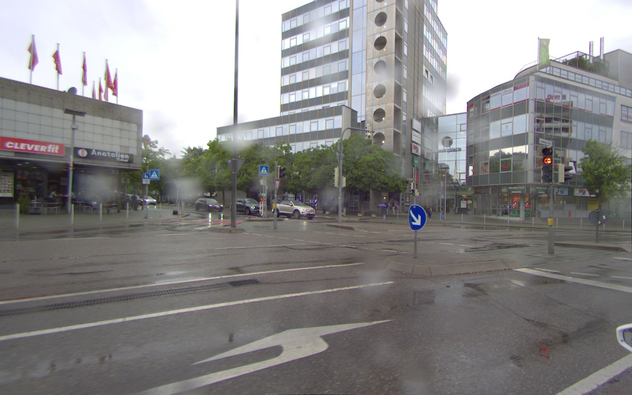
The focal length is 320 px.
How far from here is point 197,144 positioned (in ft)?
259

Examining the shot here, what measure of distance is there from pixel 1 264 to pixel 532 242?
620 inches

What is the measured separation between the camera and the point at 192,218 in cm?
1979

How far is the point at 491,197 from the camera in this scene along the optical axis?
54422 mm

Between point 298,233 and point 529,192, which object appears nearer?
point 298,233

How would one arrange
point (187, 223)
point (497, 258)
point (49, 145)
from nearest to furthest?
point (497, 258), point (187, 223), point (49, 145)

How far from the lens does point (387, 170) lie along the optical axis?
40866mm

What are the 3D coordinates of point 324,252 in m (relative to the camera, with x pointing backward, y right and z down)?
(-8.74, 0.15, 1.38)

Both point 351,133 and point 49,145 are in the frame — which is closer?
point 49,145

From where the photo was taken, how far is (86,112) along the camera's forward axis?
23.2 metres

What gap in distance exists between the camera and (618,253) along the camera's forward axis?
33.2ft

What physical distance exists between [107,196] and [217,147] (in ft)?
123

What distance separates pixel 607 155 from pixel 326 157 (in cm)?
3277

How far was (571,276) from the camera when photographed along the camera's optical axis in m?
6.82

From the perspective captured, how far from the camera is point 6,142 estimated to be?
19673 millimetres

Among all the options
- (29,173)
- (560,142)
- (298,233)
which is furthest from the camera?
(560,142)

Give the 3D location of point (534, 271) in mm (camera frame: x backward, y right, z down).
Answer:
(-7293, 4869, 1539)

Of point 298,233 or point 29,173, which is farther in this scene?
point 29,173

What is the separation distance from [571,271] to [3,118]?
93.3 feet

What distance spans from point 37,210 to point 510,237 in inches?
981

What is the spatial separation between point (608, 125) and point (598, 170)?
13.6 meters

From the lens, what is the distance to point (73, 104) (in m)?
22.6

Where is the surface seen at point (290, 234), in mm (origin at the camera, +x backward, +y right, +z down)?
(-12843, -1124, 1323)
